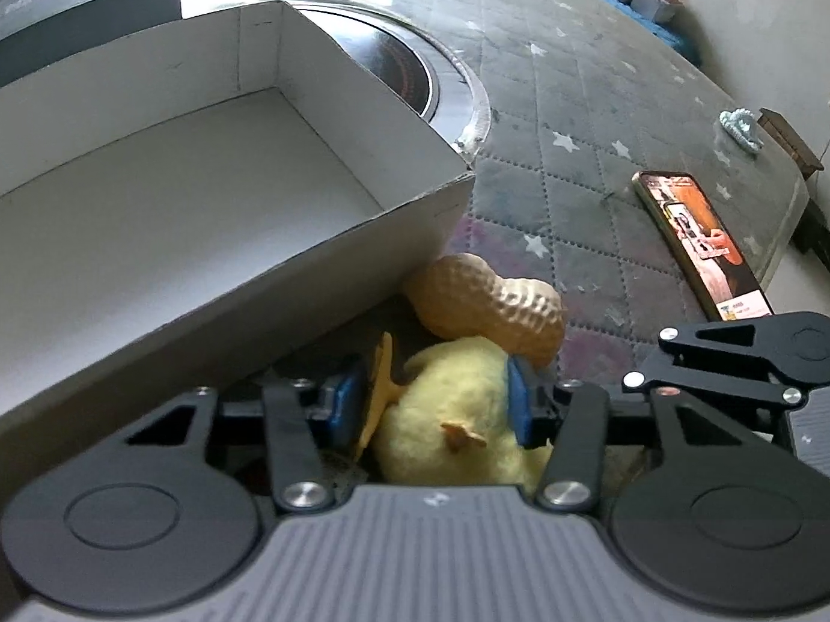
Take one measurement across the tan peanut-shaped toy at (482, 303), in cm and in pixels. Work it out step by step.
True span: about 7.2 cm
Endpoints: (407, 281), (563, 328)
Span in the image = sqrt((563 - 407)^2 + (328 - 281)^2) = 163 px
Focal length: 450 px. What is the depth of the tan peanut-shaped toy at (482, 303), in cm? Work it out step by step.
Depth = focal length * true span / span in the image = 450 * 7.2 / 163 = 19.9 cm
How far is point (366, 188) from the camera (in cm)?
24.6
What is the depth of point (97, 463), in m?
0.056
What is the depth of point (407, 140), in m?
0.203
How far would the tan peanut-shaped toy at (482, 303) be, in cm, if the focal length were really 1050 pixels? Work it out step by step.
Depth = focal length * true span / span in the image = 1050 * 7.2 / 163 = 46.4 cm
